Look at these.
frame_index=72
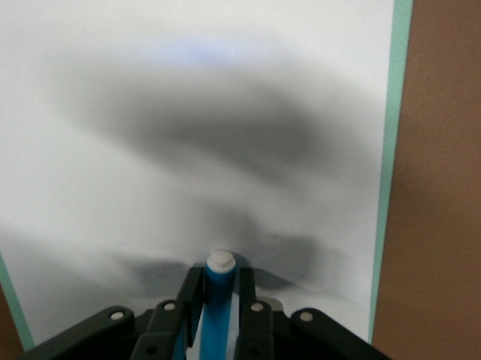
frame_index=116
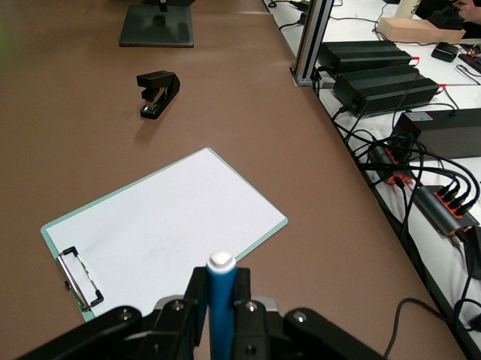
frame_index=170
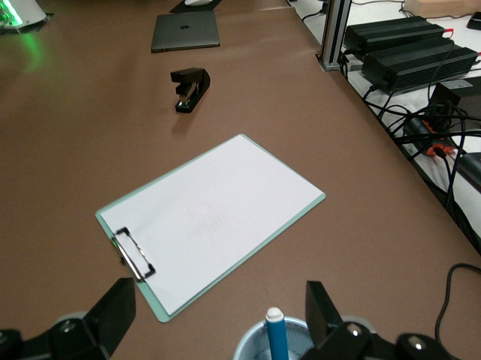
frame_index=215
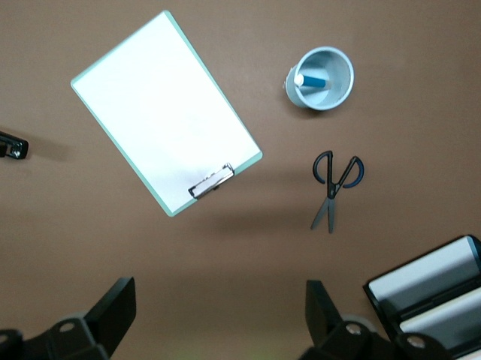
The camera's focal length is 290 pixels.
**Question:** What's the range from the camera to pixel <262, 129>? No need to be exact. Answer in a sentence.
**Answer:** Pixel <262, 129> has a depth from the camera of 0.54 m.

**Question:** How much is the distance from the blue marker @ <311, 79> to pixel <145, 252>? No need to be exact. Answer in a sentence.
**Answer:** Going straight from the blue marker @ <311, 79> to pixel <145, 252> covers 0.45 m.

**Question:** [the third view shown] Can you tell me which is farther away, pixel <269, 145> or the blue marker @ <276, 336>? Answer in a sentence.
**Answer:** Between pixel <269, 145> and the blue marker @ <276, 336>, the one lying at greater depth is pixel <269, 145>.

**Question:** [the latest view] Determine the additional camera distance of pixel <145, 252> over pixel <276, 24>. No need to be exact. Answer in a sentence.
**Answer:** Pixel <145, 252> is more remote from the camera than pixel <276, 24> by 0.08 m.

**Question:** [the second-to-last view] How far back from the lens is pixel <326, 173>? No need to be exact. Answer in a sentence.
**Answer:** Pixel <326, 173> lies at roughly 0.51 m from the camera.

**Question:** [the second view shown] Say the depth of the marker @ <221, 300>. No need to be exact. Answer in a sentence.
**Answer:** From the lens, the marker @ <221, 300> is about 0.15 m away.

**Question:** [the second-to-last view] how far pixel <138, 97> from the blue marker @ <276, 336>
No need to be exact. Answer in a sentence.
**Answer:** The direct distance between pixel <138, 97> and the blue marker @ <276, 336> works out to 0.64 m.

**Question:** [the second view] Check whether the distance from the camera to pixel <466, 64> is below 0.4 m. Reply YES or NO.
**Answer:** NO

